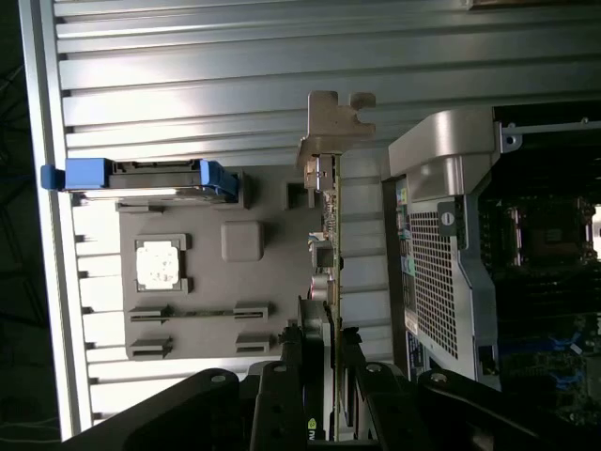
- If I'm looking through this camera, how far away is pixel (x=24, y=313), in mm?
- 1241 millimetres
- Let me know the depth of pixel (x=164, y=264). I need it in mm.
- 386 millimetres
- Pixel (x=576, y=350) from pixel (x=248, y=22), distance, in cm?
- 50.8 centimetres
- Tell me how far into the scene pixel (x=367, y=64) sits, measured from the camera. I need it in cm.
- 40.7 centimetres
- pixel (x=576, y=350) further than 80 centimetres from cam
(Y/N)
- N
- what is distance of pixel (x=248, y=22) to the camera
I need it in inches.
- 16.0 inches
